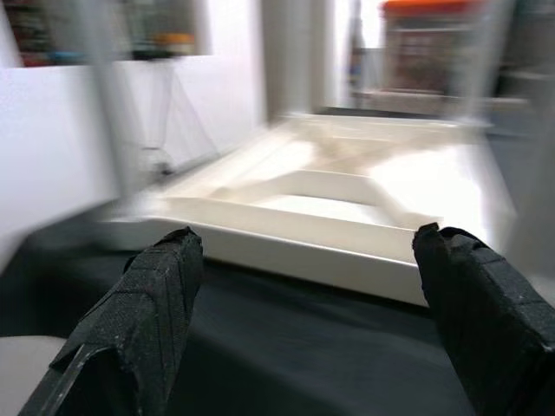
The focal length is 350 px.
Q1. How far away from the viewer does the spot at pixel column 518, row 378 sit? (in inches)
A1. 2.4 in

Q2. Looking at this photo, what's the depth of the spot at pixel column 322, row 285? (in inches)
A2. 10.0 in

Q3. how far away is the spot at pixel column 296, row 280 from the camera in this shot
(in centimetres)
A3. 26.0 cm

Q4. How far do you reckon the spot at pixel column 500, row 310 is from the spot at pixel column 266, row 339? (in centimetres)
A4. 16.7 cm

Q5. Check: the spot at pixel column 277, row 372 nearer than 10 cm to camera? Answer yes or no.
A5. no

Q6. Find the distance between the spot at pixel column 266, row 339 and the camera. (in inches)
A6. 8.4 in

